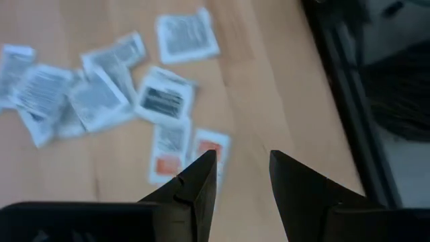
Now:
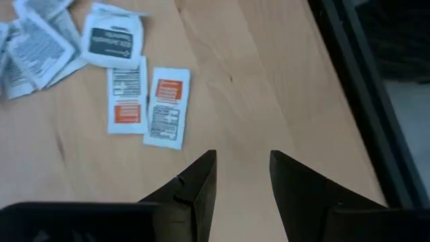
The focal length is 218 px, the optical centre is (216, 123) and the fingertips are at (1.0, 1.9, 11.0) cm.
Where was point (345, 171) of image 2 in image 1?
out of view
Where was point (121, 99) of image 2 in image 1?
[163, 152]
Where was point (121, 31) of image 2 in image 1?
[173, 94]
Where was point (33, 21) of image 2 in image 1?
[97, 74]
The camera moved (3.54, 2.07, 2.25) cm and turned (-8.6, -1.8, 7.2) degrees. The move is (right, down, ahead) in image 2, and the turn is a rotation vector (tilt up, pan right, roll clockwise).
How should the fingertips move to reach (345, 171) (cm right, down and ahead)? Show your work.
Match in image 1: out of view, so can't triangulate
Estimated depth ≈ 14.7 cm
Right of the camera = (x − centre x) × depth ÷ focal length = (345 − 216) × 14.7 ÷ 218 = 8.7 cm
Down from the camera = (y − centre y) × depth ÷ focal length = (171 − 123) × 14.7 ÷ 218 = 3.2 cm
Offset = (right, down, depth) − fingertips = (8.7, 3.2, 14.7) − (1.0, 1.9, 11.0) = (7.7, 1.3, 3.7) cm
Would the fingertips close on that exact spot? no
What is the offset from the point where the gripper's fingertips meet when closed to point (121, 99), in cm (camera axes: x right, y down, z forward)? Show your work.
Match in image 1: (163, 152)
Lens distortion: small
With the camera's turn undone = (163, 152) rotated by (8.6, 1.8, -7.2) degrees = (173, 125)
Shift in x = 173 − 121 = 52 px
Pixels from centre = 173 − 216 = -43 px
Depth = (focal length × move right − pixels from centre × move ahead) ÷ shift = (218 × 3.54 − (-43) × 2.25) ÷ 52 = (771.72 − (-96.75)) ÷ 52 = 868.47 ÷ 52 = 16.7 cm
Right of the camera = (x − centre x) × depth ÷ focal length = (121 − 216) × 16.7 ÷ 218 = -7.3 cm
Down from the camera = (y − centre y) × depth ÷ focal length = (99 − 123) × 16.7 ÷ 218 = -1.8 cm
Offset = (right, down, depth) − fingertips = (-7.3, -1.8, 16.7) − (1.0, 1.9, 11.0) = (-8.3, -3.7, 5.7) cm
Would the fingertips close on that exact spot? no
